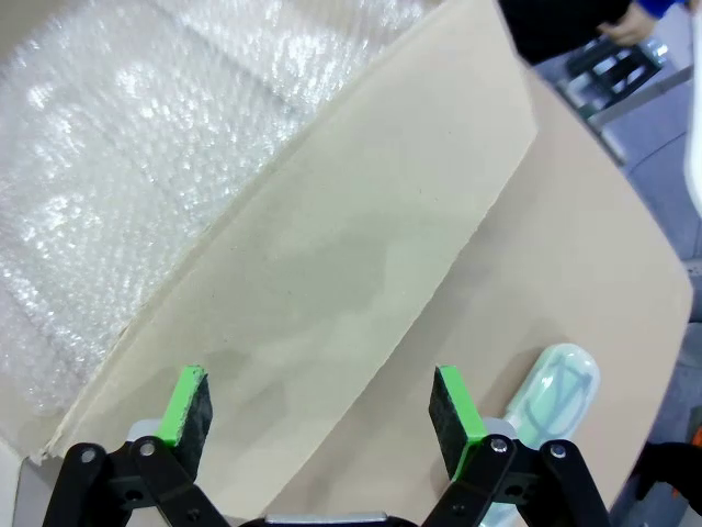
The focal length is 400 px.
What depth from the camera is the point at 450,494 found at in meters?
0.079

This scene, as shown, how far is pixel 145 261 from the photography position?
0.701 feet

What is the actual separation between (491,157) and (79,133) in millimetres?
277

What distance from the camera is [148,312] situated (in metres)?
0.136

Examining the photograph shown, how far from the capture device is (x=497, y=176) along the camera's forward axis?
256mm

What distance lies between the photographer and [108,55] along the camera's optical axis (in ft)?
0.712

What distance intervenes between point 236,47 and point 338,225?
0.548ft

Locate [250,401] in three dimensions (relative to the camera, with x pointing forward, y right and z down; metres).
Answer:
(0.175, -0.047, 0.061)

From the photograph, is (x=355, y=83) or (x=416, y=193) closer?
(x=355, y=83)

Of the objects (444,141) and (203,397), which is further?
(444,141)

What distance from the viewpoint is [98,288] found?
0.205m

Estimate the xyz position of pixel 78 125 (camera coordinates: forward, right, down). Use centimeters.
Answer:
(20.9, -18.3, -9.8)

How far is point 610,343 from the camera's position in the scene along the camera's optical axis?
31.2 cm

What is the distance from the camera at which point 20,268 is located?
0.189m

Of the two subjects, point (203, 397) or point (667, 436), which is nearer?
point (203, 397)

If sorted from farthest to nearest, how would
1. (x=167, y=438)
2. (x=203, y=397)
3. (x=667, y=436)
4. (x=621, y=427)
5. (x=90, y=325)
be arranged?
(x=667, y=436) → (x=621, y=427) → (x=90, y=325) → (x=203, y=397) → (x=167, y=438)

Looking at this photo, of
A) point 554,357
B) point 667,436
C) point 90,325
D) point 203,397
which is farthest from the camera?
point 667,436

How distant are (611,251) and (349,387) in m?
0.284

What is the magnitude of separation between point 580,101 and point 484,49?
1.747m

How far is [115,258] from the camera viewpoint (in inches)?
8.26

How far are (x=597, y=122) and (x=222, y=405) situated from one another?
1995 millimetres

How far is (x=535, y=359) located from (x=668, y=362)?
0.223 meters

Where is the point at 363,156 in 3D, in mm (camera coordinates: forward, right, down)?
(177, 5, -52)
